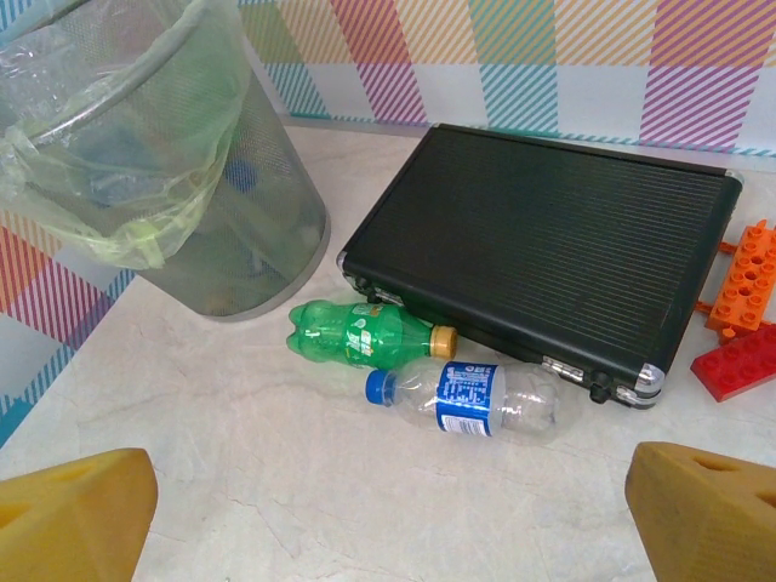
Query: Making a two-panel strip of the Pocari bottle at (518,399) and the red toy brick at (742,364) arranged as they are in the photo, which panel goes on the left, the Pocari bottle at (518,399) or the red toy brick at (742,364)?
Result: The Pocari bottle.
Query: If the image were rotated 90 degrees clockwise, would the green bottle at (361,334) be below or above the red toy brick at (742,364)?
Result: Above.
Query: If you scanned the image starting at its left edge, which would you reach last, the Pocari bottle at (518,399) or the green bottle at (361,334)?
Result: The Pocari bottle.
